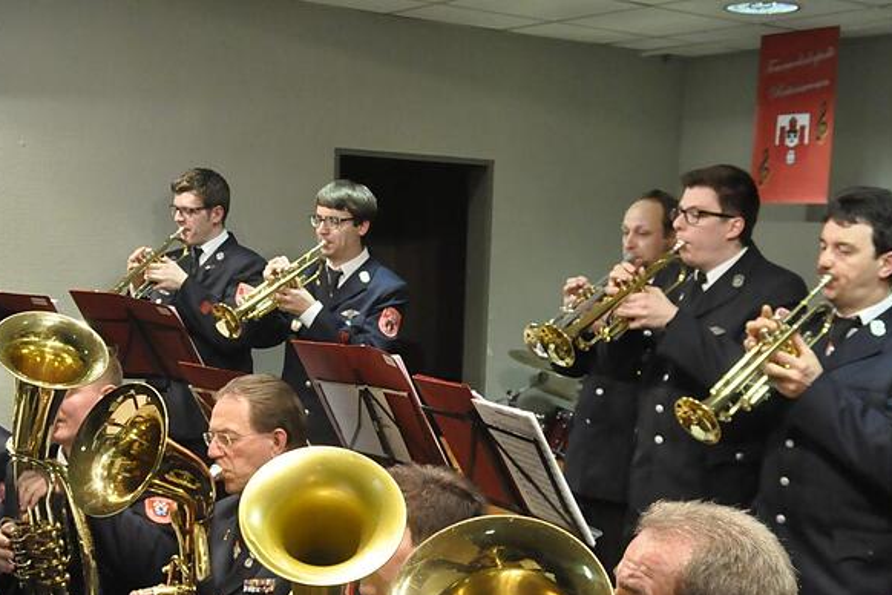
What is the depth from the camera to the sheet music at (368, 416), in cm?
394.3
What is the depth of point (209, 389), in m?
4.145
